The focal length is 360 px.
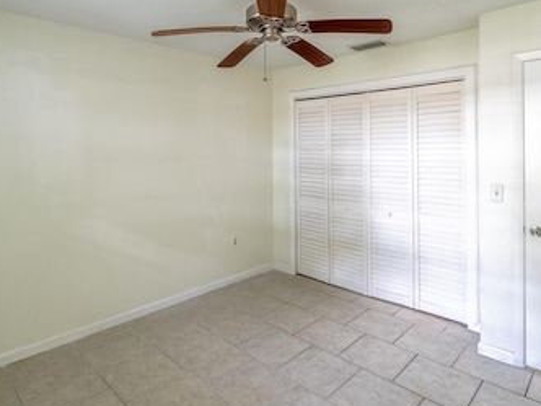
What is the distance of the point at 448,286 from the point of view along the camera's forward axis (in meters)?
3.20

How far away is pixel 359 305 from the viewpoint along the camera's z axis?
11.6 ft

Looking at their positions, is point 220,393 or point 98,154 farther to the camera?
point 98,154

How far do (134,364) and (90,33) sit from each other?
2498mm

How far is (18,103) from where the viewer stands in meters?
2.51

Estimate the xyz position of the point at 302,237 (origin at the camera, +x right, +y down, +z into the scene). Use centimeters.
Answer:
(37, 34, 427)

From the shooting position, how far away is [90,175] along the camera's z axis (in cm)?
293

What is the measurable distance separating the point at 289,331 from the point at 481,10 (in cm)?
279

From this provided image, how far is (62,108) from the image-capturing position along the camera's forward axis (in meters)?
2.71

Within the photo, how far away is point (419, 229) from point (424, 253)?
0.21 meters

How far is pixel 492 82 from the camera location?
2.38m

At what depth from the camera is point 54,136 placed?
8.89 ft

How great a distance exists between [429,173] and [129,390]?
9.01 feet

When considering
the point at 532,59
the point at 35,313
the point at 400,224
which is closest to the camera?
the point at 532,59

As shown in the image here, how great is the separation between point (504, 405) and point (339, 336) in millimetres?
1100

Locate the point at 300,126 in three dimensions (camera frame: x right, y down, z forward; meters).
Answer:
(0.35, -0.92, 4.08)

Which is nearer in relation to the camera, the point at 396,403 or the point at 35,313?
the point at 396,403

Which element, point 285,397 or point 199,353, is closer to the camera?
point 285,397

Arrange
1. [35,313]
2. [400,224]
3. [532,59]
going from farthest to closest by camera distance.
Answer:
1. [400,224]
2. [35,313]
3. [532,59]

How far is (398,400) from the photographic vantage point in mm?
2296

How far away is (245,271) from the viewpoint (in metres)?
4.25

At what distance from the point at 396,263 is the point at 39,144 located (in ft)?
10.4

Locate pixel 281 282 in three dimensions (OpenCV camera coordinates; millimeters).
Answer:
(123, 819, 4141)
